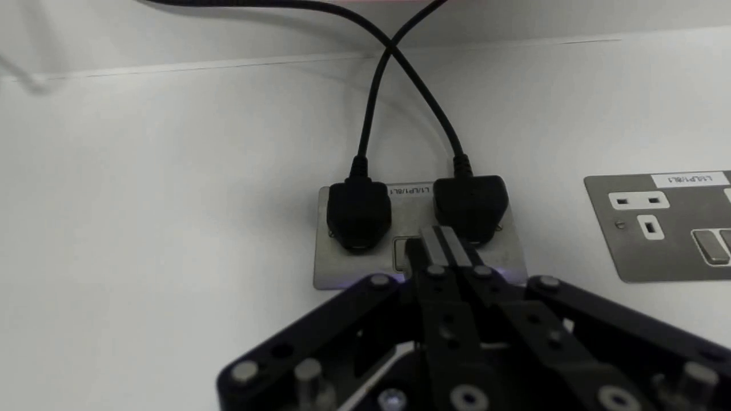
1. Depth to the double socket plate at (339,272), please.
approx. 0.28 meters
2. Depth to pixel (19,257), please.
approx. 0.31 meters
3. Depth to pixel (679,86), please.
approx. 0.34 meters
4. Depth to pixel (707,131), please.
approx. 0.31 meters
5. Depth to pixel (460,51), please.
approx. 0.39 meters
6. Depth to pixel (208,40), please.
approx. 0.39 meters
